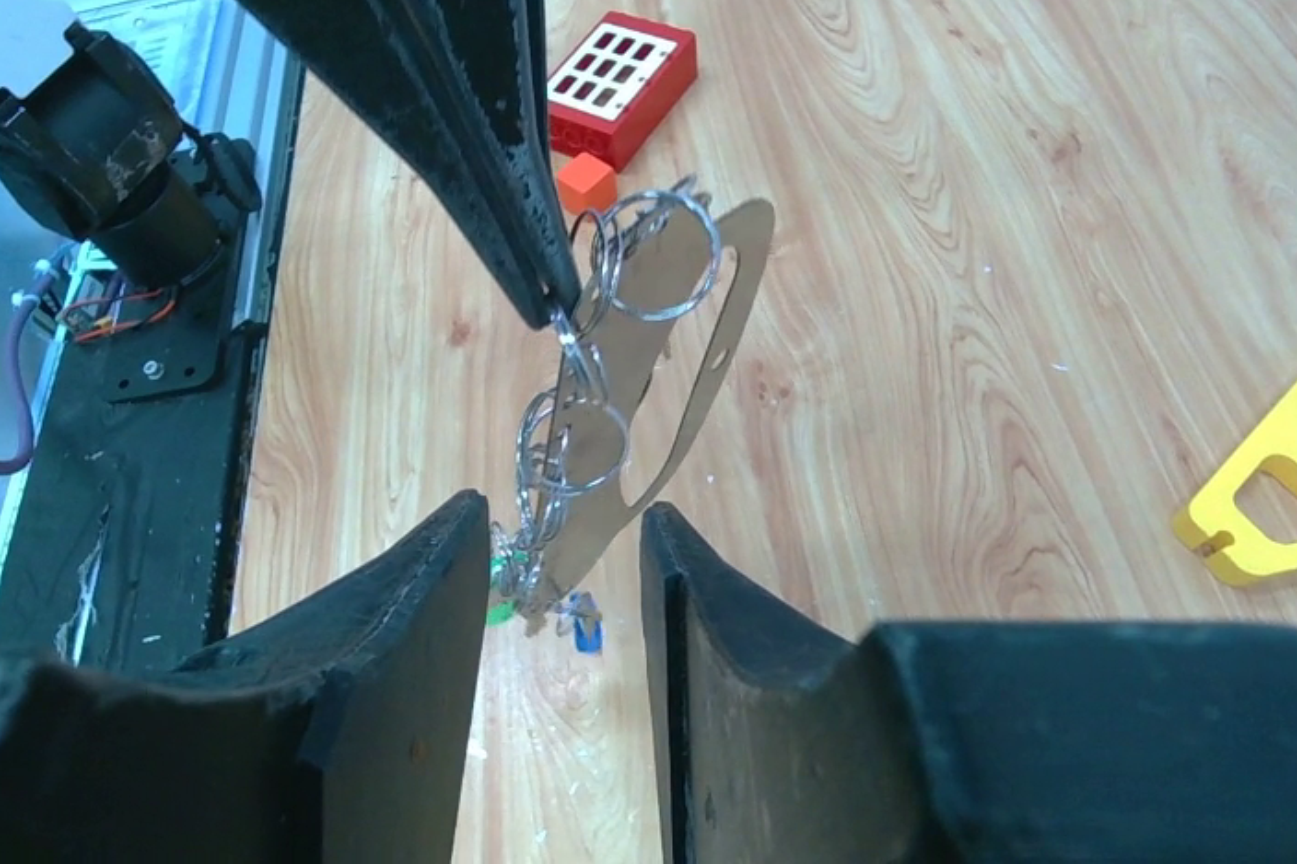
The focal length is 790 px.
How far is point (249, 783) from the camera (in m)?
0.053
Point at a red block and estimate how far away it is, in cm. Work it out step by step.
Position in the image: (621, 80)
Opposite edges: (562, 153), (664, 25)
Apparent size = √((664 - 562)² + (153 - 25)²) = 164 px
Physical size ≈ 10.3 cm
Depth = focal length · physical size / apparent size = 790 · 10.3 / 164 = 49.6 cm
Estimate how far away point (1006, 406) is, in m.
0.369
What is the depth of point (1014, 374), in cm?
37.6
